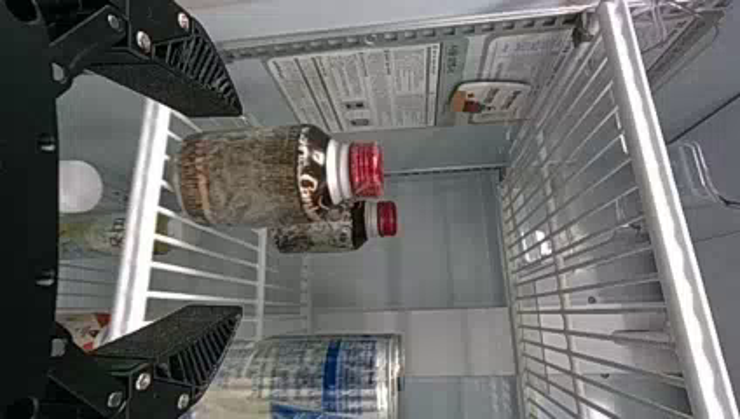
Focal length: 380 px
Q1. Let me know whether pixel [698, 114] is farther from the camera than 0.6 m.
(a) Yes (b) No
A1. (b) No

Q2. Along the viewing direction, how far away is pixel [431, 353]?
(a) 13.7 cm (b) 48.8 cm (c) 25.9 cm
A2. (b) 48.8 cm

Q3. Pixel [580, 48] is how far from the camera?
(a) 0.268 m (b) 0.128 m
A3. (a) 0.268 m

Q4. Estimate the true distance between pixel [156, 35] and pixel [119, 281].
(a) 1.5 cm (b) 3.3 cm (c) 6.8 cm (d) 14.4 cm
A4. (d) 14.4 cm

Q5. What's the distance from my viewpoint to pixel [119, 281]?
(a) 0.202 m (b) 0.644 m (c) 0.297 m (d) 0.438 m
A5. (a) 0.202 m

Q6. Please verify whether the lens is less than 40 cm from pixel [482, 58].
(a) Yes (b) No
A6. (a) Yes

